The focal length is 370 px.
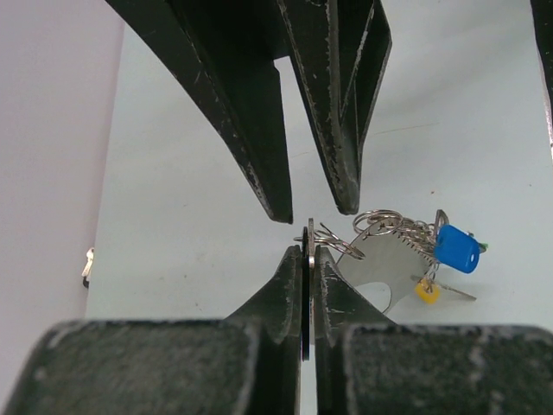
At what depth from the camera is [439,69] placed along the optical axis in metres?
0.38

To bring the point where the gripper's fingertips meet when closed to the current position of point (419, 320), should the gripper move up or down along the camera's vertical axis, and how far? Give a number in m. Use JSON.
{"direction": "down", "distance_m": 0.088}

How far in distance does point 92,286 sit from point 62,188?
0.585 ft

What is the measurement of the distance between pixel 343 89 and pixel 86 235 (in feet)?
2.25

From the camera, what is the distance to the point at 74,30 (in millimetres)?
727

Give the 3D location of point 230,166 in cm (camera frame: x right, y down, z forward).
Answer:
(-6.4, -5.8, 53.4)

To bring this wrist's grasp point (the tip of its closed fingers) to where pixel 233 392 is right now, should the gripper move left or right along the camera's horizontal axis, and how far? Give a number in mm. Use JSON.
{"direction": "left", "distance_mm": 18}

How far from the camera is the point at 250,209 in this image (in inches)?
19.48

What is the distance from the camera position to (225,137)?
13.8 cm

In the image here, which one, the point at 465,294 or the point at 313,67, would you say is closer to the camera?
the point at 313,67

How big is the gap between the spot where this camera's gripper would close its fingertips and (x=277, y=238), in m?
0.31

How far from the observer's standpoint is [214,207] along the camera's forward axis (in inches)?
21.09

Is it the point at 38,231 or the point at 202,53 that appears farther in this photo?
the point at 38,231

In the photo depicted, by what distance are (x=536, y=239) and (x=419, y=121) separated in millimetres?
162

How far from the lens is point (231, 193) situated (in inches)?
20.53

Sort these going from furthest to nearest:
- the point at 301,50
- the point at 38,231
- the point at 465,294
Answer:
the point at 38,231 > the point at 465,294 > the point at 301,50

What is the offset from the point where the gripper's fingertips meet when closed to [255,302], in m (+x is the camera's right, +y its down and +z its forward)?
(-0.019, 0.004, -0.058)

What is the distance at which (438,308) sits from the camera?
33.2 cm

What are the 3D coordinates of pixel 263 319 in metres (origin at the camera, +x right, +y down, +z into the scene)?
(-0.003, 0.023, 0.079)

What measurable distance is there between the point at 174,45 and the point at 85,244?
665 mm

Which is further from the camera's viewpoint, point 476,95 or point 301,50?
point 476,95

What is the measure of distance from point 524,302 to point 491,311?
0.093 feet

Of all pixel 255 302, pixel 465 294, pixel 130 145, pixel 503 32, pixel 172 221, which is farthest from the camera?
pixel 130 145

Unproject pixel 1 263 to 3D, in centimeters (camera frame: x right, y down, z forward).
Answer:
(-41.0, 8.4, 59.8)

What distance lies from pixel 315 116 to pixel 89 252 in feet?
2.25

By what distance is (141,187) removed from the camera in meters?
0.65

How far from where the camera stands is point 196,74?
126mm
